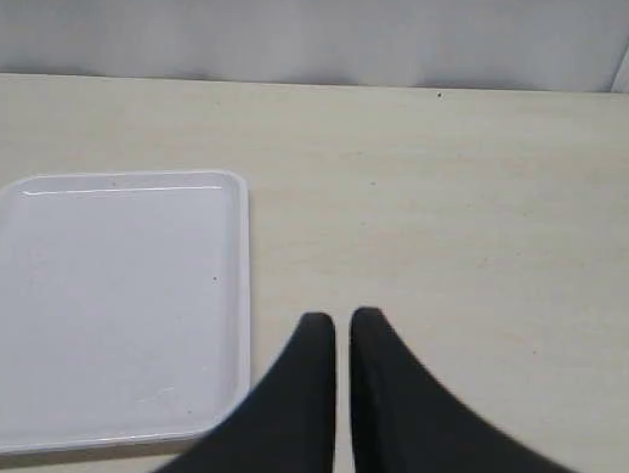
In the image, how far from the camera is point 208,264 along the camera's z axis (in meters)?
0.443

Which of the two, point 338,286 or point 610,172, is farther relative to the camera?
point 610,172

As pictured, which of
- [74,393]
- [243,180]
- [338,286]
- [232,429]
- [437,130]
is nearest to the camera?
[232,429]

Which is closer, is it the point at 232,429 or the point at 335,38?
the point at 232,429

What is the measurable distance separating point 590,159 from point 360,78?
0.275 meters

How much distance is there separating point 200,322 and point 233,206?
0.136m

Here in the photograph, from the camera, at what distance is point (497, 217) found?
507mm

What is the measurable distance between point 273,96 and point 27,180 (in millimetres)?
290

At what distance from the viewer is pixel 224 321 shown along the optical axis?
397mm

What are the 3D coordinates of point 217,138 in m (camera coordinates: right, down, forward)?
(-0.097, -0.099, 0.601)

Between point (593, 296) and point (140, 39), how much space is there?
54.8 centimetres

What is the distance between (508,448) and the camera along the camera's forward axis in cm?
7.1

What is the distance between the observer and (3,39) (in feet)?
2.278

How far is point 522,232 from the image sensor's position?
49.1 cm

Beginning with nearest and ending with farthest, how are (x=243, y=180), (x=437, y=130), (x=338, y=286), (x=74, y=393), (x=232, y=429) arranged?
(x=232, y=429)
(x=74, y=393)
(x=338, y=286)
(x=243, y=180)
(x=437, y=130)

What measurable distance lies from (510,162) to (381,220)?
0.174 m

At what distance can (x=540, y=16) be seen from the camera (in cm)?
66.1

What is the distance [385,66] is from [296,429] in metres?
0.672

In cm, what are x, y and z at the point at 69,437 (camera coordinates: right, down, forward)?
(-12.8, 10.5, 32.2)

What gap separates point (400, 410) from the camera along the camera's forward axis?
8.0 centimetres

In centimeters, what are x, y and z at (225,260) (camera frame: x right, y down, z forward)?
(-6.6, 1.8, 44.6)

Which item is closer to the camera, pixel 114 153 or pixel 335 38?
pixel 114 153

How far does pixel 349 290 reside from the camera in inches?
16.76
